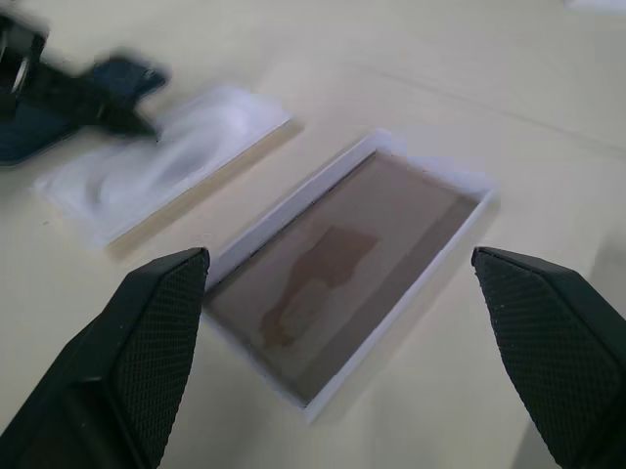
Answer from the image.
Q1. Give me the depth of point column 234, row 307.
A: 38.8 cm B: 20.1 cm
A1. B

Q2. What's the distance to point column 449, row 238 from the camera position?
A: 30.7 cm B: 21.9 cm C: 15.7 cm D: 11.2 cm
A2. B

Q3. camera to point column 486, row 298 distance pls
A: 20.4 cm B: 9.7 cm
A3. B

Q4. What distance is point column 406, row 140 from the camera at?
A: 14.2 cm B: 7.4 cm C: 27.4 cm D: 53.0 cm
A4. C

Q5. Is point column 192, row 349 nearer the camera than point column 411, row 233 is?
A: Yes B: No
A5. A

Q6. Find the real distance, not the image one, between point column 449, row 238 and point column 411, row 233.
A: 1.0 cm B: 0.5 cm C: 2.1 cm
A6. C

Q7. How far is point column 406, row 140 away from point column 108, row 117?
A: 7.5 cm B: 4.4 cm C: 21.3 cm D: 12.6 cm
A7. C

Q8. Work out how far point column 108, row 117 is from the camera's viewpoint.
A: 27.2 cm B: 15.9 cm
A8. A

